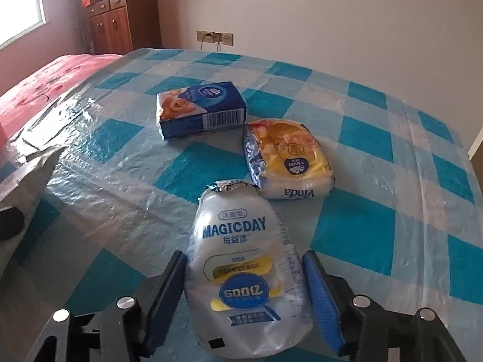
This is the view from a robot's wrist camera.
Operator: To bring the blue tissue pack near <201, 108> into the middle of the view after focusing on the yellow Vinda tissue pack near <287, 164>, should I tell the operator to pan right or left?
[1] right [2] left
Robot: 2
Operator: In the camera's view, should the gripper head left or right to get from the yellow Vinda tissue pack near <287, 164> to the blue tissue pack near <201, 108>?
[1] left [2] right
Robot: 1
